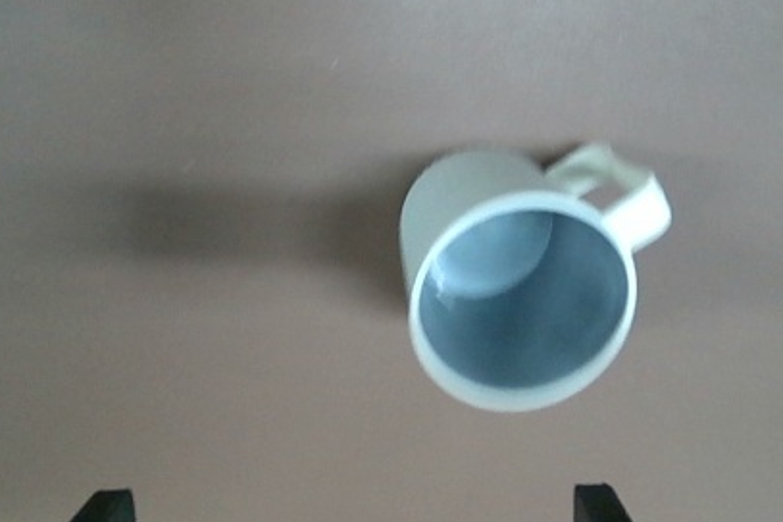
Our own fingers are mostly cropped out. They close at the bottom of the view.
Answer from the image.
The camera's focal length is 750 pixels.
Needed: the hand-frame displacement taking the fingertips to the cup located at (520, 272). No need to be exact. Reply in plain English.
7 centimeters to the right, 1 centimeter up and 20 centimeters forward in the hand's frame.
